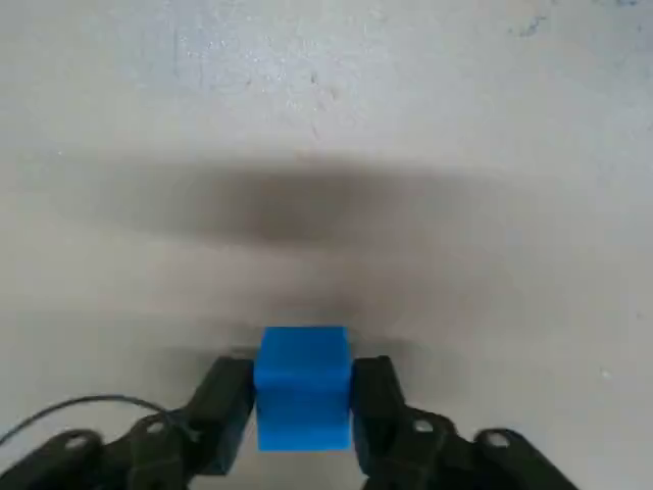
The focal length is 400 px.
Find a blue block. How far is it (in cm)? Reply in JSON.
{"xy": [302, 368], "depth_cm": 13.3}
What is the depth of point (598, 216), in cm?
16.3
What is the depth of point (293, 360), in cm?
13.7
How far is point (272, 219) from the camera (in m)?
0.158
